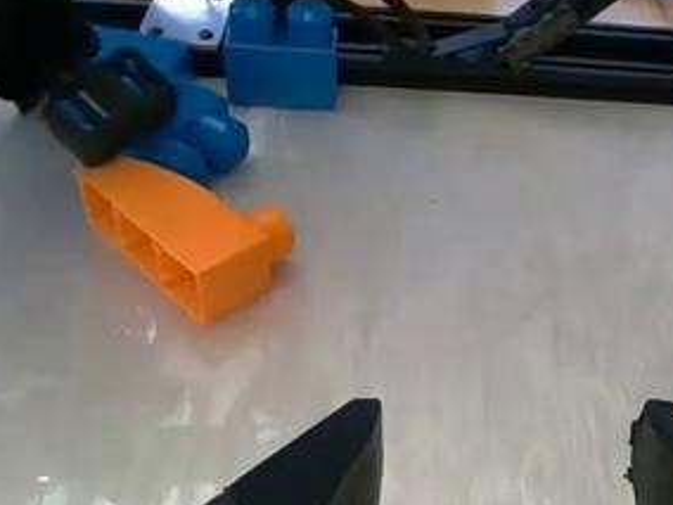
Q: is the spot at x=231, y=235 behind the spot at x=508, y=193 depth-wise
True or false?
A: false
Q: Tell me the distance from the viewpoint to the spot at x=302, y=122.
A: 18.0 inches
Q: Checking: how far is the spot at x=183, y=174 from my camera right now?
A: 15.2 inches
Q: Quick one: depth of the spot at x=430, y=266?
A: 14.5 inches
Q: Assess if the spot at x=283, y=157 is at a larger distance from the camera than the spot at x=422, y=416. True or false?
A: true
